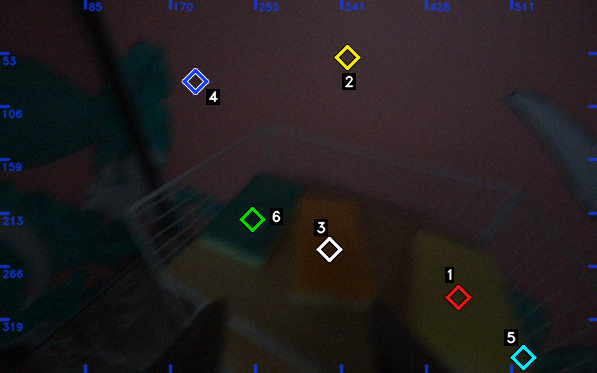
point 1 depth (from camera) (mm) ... 166
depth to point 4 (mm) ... 457
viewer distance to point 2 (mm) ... 329
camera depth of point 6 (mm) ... 219
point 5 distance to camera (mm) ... 137
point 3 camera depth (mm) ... 197
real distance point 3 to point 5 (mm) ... 143
